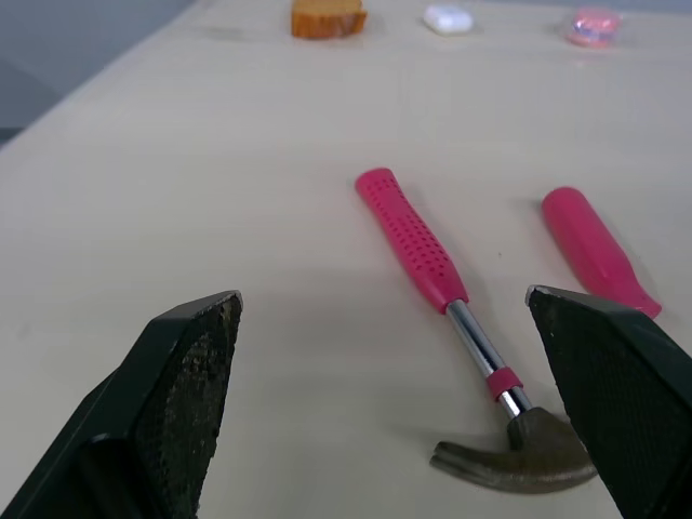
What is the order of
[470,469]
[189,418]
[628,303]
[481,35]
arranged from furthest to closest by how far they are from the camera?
[481,35] > [628,303] > [470,469] > [189,418]

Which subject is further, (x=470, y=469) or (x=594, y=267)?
(x=594, y=267)

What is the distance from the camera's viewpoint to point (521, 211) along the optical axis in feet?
0.773

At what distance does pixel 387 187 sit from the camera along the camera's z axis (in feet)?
0.770

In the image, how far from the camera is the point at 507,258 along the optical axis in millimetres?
210

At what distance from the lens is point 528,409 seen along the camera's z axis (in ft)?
0.485

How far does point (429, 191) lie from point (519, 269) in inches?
2.81

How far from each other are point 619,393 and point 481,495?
84 mm

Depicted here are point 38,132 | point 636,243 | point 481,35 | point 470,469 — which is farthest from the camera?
point 481,35

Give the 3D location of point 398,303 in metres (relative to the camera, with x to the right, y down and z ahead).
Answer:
(0.022, 0.018, 0.190)

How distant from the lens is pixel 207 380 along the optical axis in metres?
0.077

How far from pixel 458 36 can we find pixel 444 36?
1.6 centimetres

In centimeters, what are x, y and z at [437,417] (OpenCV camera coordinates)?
(3.2, 5.6, 15.2)

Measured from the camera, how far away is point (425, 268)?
194mm

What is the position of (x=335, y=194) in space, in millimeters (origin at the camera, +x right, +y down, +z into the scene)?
(-8, -39, 244)

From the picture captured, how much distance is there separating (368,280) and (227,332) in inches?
4.38

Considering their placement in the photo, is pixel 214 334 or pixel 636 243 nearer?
pixel 214 334

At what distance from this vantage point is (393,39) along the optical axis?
0.442 metres

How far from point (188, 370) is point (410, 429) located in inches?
3.93

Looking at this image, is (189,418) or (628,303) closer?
(189,418)

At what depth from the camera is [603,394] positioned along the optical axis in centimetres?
7.3

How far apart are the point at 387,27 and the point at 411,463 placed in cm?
46.7

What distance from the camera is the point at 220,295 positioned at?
0.320ft
